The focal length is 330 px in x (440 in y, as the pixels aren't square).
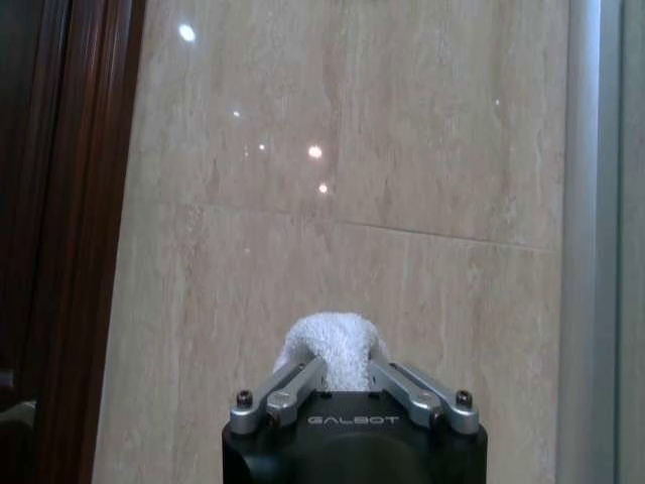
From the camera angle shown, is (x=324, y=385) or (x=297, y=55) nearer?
(x=324, y=385)

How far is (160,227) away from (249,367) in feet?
0.505

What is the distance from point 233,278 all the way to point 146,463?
6.83 inches

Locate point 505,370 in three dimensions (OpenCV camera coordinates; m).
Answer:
(0.190, 0.099, 0.344)

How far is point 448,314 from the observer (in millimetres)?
351

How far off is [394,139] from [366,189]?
0.175ft

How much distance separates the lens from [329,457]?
0.350ft

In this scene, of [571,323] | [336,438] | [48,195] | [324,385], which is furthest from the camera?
[48,195]

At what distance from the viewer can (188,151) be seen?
1.222 feet

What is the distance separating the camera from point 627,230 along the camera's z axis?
0.319 metres

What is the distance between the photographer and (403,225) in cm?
36.1

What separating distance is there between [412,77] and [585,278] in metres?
0.240

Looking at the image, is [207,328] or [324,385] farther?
[207,328]

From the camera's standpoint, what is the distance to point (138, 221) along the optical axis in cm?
36.8

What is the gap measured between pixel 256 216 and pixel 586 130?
35.9 centimetres

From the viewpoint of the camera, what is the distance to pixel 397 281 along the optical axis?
35.5cm

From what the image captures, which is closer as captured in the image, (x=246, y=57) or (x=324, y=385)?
(x=324, y=385)

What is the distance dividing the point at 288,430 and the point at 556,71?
0.423m

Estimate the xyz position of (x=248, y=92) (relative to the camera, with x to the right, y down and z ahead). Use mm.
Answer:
(-89, -132, 377)

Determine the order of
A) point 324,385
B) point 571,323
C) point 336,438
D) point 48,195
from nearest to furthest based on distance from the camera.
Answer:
point 336,438 → point 324,385 → point 571,323 → point 48,195

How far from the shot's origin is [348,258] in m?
0.359

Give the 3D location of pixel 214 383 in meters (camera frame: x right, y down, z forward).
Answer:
(-0.120, 0.111, 0.352)

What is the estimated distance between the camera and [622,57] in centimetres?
33.6
